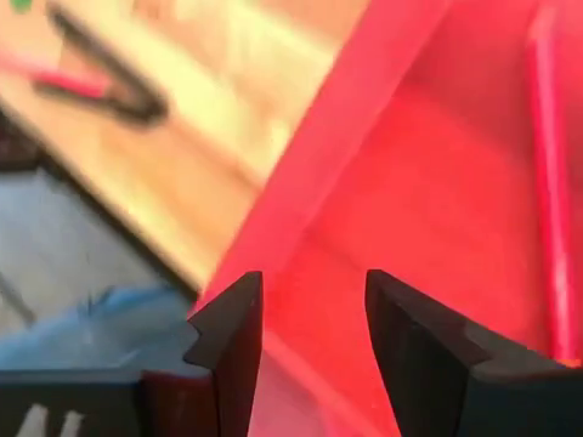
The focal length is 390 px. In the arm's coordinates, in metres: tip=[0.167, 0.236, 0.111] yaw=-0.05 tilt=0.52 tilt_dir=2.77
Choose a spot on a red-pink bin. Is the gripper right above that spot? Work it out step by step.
Red-pink bin: pixel (434, 182)
Going straight down, the gripper lands at: (410, 214)
Offset right in the picture ≈ 0.011 m
Offset up in the picture ≈ 0.018 m
Picture right, in the arm's axes = (cos(yaw), sin(yaw)) = (cos(-0.05), sin(-0.05)) = (0.999, -0.050)
Picture up, in the arm's axes = (-sin(yaw), cos(yaw)) = (0.050, 0.999)
Move = offset right × picture right + offset up × picture up = 0.011 × (0.999, -0.050) + 0.018 × (0.050, 0.999) = (0.012, 0.017) m
Target = tip + move = (0.167, 0.236) + (0.012, 0.017) = (0.179, 0.253) m
Length of the move = √(0.012² + 0.017²) = 0.021 m
Lined up (within 0.02 m)? 0.021 ≥ 0.02, so no
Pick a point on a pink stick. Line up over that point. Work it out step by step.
Pink stick: pixel (548, 182)
Going straight down, the gripper lands at: (410, 214)
Offset right in the picture ≈ 0.062 m
Offset up in the picture ≈ 0.020 m
Picture right, in the arm's axes = (cos(yaw), sin(yaw)) = (cos(-0.05), sin(-0.05)) = (0.999, -0.050)
Picture up, in the arm's axes = (-sin(yaw), cos(yaw)) = (0.050, 0.999)
Move = offset right × picture right + offset up × picture up = 0.062 × (0.999, -0.050) + 0.020 × (0.050, 0.999) = (0.063, 0.017) m
Target = tip + move = (0.167, 0.236) + (0.063, 0.017) = (0.230, 0.253) m
Length of the move = √(0.063² + 0.017²) = 0.065 m
Lined up already (within 0.02 m)? 0.065 ≥ 0.02, so no
